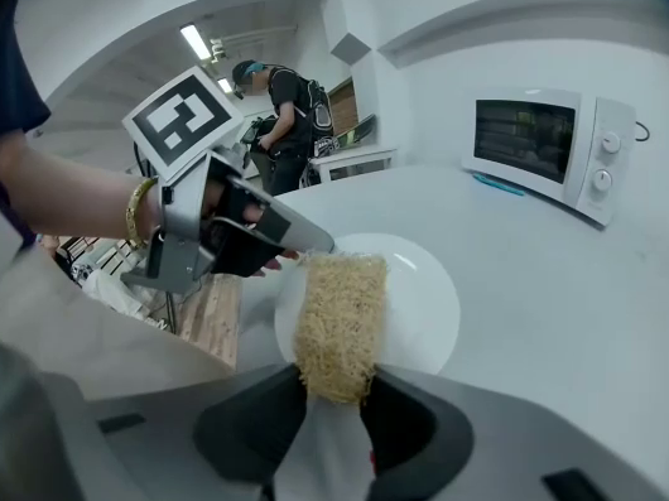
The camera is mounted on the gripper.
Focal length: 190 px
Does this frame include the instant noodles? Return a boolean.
true
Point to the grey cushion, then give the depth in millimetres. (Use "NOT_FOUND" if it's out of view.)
NOT_FOUND
